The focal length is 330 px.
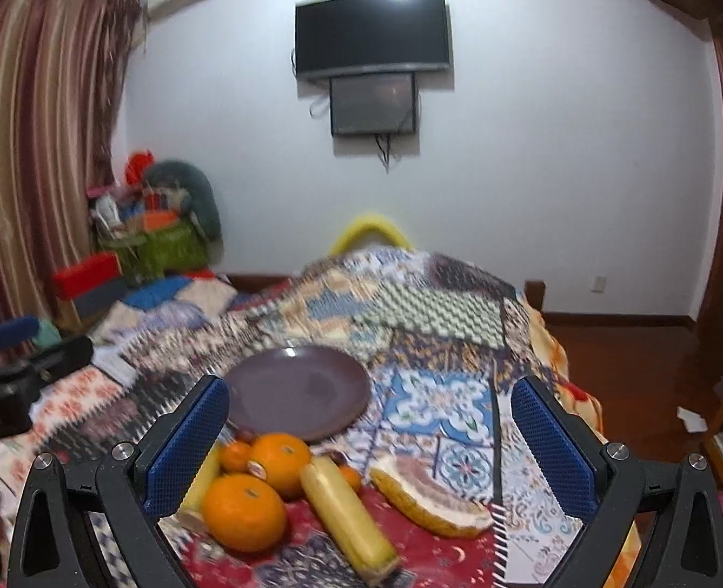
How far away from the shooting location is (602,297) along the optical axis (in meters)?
1.500

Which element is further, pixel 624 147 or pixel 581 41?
pixel 624 147

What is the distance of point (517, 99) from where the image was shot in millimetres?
1216

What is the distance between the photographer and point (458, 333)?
1.766ft

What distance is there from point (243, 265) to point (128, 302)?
3.017 feet

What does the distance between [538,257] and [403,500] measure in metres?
1.564

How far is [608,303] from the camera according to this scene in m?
1.504

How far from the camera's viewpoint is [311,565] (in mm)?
185

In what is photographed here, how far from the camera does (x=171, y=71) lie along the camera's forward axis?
144.6cm

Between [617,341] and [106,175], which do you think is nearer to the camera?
[617,341]

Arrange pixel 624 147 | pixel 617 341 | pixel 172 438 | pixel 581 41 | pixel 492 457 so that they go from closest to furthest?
pixel 172 438 → pixel 492 457 → pixel 581 41 → pixel 624 147 → pixel 617 341

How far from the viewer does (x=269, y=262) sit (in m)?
1.808

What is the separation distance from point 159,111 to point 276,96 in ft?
2.760

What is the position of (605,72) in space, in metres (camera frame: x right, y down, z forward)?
(1.172, -1.066, 1.020)

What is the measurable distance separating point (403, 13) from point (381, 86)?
39.7 cm

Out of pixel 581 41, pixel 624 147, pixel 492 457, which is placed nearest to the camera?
pixel 492 457

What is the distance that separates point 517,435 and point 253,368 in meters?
0.345

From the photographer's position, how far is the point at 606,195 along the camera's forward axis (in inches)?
50.56

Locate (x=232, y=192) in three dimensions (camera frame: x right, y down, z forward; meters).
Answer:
(-0.710, -0.553, 1.682)

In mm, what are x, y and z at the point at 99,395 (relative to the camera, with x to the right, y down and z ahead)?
(-407, 158, 384)

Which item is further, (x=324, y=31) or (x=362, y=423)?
(x=324, y=31)

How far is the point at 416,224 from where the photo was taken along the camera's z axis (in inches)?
61.89

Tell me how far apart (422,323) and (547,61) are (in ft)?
4.770
